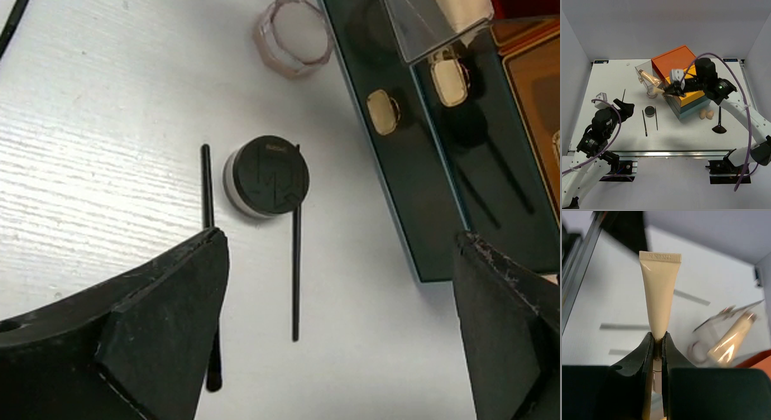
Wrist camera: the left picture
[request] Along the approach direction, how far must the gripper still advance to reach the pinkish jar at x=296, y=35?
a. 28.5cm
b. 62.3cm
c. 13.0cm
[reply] a. 28.5cm
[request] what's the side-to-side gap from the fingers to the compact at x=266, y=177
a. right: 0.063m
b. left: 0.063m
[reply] b. left: 0.063m
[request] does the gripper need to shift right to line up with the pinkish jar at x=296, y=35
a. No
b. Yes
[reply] a. No
